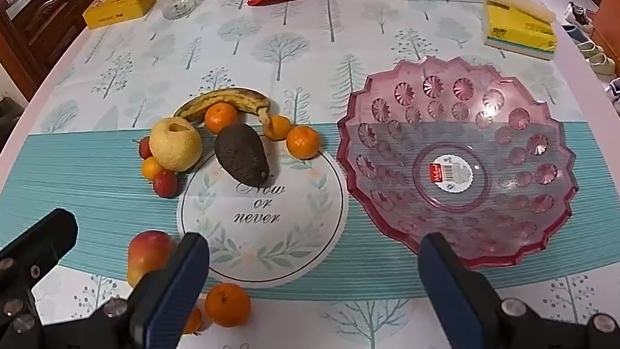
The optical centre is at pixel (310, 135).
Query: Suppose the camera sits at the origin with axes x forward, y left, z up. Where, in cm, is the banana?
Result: (45.4, 9.2, 6.1)
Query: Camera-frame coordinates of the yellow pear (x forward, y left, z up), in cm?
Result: (38.3, 16.1, 0.0)
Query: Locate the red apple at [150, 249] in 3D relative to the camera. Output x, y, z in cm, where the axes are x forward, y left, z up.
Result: (29.9, 15.9, -10.2)
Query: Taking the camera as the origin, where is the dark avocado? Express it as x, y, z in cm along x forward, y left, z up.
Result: (38.0, 8.4, 0.0)
